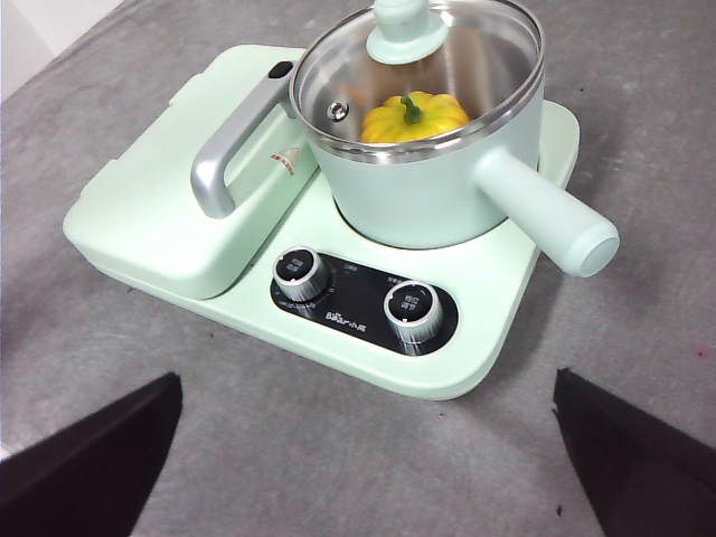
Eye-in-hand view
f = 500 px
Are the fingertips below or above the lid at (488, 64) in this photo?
Below.
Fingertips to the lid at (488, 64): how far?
10.8 in.
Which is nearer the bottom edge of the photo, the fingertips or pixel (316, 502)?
Pixel (316, 502).
